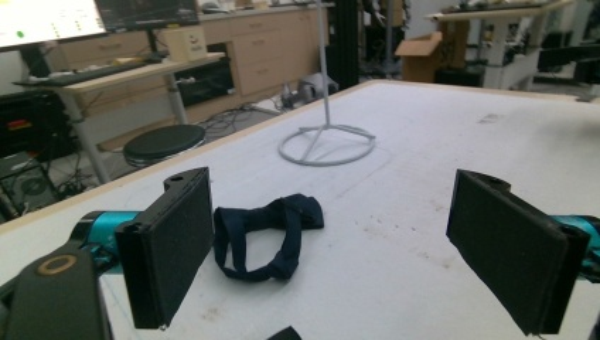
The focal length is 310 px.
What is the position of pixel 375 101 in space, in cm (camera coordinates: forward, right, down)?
(60.7, 14.9, -13.6)

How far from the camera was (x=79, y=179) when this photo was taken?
1819 mm

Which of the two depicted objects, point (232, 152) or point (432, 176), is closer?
point (432, 176)

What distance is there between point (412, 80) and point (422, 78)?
7.5 centimetres

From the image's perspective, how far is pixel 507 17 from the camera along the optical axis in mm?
1658

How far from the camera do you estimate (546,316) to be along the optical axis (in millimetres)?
64

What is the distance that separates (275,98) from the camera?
3092mm

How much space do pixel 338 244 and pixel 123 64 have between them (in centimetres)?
161.5

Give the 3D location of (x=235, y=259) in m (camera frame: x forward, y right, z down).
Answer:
(0.239, -0.050, 0.070)

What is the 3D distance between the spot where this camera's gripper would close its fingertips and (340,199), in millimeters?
212

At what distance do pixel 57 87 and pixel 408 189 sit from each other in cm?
143.7

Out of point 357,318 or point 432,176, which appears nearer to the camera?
point 357,318

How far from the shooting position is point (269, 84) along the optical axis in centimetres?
315.1

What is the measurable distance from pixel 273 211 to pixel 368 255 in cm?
9.3

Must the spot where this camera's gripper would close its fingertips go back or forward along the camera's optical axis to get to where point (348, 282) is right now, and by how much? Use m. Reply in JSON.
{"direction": "forward", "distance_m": 0.112}

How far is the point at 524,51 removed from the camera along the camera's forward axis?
7.166 feet

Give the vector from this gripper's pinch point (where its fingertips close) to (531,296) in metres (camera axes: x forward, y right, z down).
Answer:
(-0.046, 0.041, 0.020)

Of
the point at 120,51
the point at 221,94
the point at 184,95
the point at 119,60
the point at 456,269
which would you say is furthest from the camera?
the point at 221,94

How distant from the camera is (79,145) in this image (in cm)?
235.6

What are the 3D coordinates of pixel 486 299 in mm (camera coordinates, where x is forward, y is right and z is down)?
(201, 122, 85)

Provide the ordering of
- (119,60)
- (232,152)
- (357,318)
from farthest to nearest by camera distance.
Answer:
(119,60), (232,152), (357,318)

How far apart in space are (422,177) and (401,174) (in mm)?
23

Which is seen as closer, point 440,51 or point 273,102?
point 440,51

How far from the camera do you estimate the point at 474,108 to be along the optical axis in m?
0.520

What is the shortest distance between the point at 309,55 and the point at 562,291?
3570mm

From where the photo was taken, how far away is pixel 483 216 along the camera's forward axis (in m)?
0.085

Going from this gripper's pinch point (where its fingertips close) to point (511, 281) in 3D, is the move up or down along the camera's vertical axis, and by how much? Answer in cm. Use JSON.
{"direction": "down", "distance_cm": 1.9}
